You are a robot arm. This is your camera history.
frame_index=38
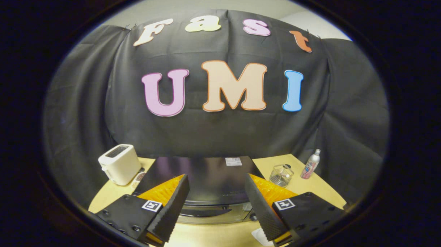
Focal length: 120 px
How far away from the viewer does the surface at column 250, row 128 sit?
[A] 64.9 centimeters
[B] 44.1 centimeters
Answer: A
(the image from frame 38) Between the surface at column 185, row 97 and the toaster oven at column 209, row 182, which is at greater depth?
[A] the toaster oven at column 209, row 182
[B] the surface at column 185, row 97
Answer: B
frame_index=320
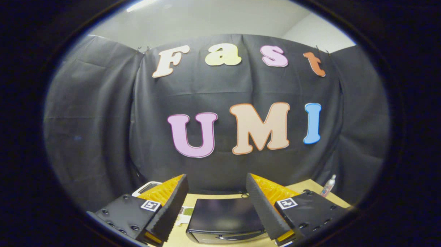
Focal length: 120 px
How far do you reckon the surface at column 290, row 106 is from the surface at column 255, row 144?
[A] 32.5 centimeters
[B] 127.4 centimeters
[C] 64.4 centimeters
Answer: A
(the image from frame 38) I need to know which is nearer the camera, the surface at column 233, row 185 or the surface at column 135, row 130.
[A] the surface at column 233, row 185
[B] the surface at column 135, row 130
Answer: A
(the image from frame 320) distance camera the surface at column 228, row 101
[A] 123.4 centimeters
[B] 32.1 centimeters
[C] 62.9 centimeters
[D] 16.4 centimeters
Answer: C
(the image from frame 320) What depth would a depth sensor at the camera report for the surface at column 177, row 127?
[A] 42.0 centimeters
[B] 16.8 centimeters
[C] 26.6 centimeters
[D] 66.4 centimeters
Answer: D
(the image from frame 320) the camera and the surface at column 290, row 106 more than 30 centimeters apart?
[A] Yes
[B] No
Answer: A
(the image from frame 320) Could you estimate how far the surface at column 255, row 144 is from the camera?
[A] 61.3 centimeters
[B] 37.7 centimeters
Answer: A
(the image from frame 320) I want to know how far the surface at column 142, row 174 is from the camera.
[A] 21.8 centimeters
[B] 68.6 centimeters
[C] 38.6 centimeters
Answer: B
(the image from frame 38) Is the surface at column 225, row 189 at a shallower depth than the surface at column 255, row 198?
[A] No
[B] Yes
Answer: A
